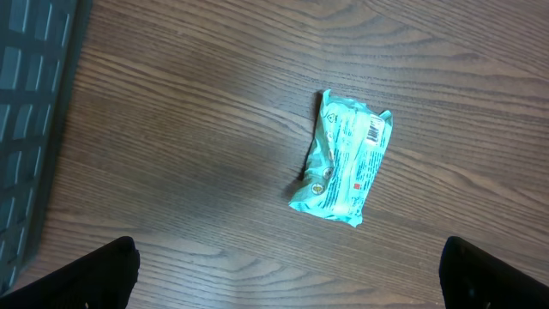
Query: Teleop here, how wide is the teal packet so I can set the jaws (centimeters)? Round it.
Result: Approx. 7 centimeters
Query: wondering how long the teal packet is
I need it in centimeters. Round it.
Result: Approx. 12 centimeters
